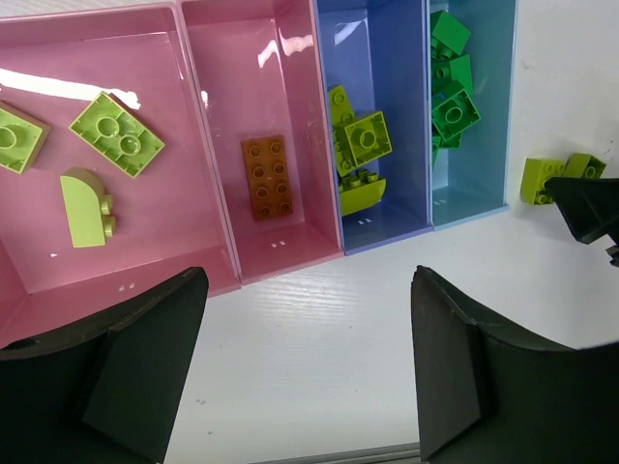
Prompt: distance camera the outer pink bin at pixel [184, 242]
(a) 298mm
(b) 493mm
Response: (a) 298mm

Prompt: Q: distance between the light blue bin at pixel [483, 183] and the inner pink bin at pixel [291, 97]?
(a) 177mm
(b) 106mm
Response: (a) 177mm

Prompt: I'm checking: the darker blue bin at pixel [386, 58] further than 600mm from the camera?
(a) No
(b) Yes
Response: (a) No

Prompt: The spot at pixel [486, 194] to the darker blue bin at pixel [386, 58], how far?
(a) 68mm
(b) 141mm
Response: (b) 141mm

